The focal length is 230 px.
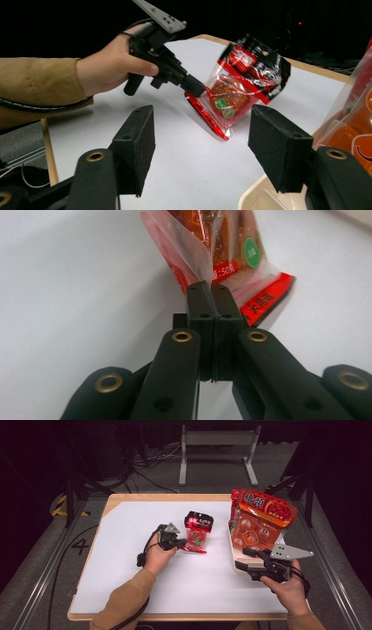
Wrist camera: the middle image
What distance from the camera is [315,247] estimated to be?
180mm

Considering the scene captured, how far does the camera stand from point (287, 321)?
145mm

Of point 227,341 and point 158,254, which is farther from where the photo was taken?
point 158,254

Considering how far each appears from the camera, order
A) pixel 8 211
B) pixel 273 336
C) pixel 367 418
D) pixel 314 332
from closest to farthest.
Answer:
pixel 367 418, pixel 273 336, pixel 314 332, pixel 8 211

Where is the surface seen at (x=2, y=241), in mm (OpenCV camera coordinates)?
(-125, -51, 155)

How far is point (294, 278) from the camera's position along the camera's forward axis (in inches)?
6.35

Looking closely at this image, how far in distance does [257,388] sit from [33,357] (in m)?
0.116

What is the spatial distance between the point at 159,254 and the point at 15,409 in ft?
0.393

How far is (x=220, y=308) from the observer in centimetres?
8.8

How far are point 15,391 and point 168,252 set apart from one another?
0.104m

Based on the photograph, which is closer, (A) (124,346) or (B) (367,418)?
(B) (367,418)

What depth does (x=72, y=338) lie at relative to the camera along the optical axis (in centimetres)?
12.7

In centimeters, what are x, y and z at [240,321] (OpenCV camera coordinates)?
(1.9, 0.2, 8.0)

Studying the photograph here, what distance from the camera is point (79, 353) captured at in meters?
0.124

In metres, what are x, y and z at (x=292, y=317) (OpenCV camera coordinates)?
(0.070, 0.002, 0.146)

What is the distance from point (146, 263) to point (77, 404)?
0.390ft

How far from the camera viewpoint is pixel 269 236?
18.1cm

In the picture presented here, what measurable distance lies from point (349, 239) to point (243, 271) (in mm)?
130

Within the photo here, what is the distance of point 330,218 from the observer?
0.200m

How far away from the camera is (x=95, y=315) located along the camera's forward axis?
135 millimetres

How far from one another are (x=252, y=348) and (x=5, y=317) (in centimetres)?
13.7

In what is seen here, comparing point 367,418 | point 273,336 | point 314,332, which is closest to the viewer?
point 367,418

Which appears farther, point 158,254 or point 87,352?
point 158,254
